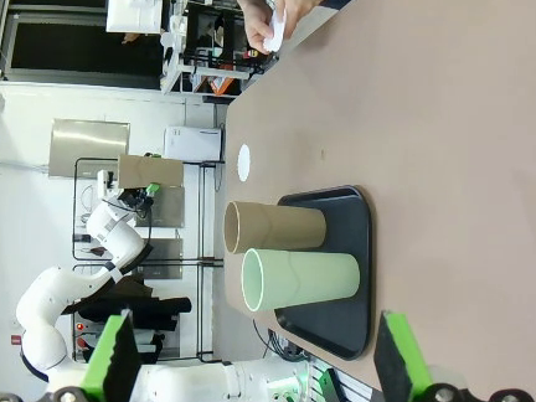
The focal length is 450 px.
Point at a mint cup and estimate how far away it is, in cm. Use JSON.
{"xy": [277, 278], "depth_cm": 58.0}
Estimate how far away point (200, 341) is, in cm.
458.4
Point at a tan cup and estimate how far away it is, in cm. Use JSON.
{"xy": [252, 225], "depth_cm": 68.2}
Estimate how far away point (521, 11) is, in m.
0.349
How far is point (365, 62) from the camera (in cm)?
63.0
